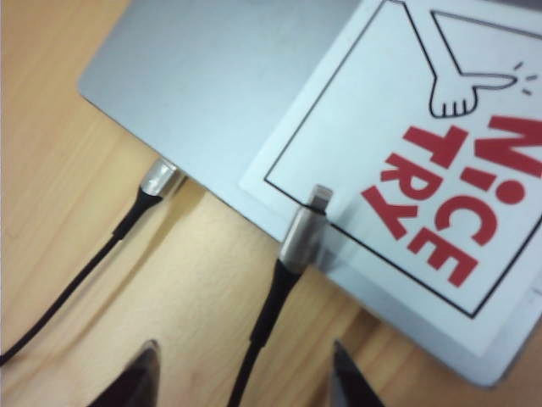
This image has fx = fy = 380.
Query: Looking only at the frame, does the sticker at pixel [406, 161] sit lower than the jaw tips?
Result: No.
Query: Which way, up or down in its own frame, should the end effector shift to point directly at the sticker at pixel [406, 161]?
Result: The gripper should go up.
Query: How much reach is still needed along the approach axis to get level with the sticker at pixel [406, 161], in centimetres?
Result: Looks like 4.2 centimetres.
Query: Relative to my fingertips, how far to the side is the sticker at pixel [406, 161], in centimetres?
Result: 4.7 centimetres right.
